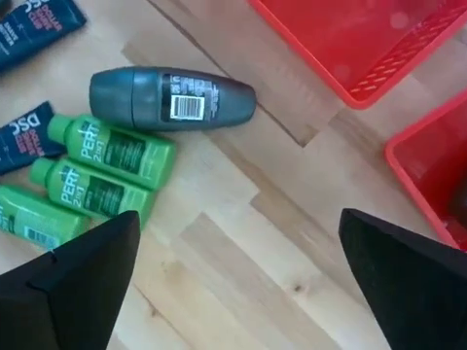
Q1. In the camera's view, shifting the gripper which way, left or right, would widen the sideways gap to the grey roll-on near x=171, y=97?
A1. Right.

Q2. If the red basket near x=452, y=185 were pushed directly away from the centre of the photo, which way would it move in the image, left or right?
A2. Right.

